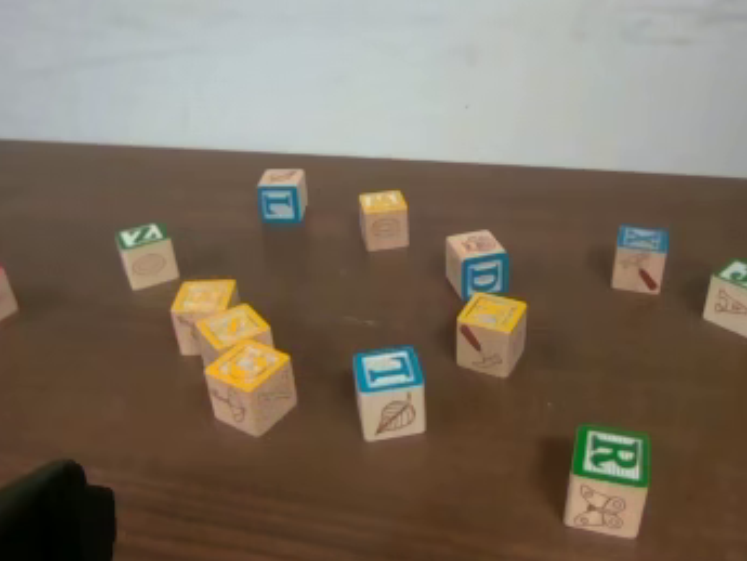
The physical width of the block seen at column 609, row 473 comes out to 3.0 cm.
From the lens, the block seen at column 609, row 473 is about 27.9 cm away.
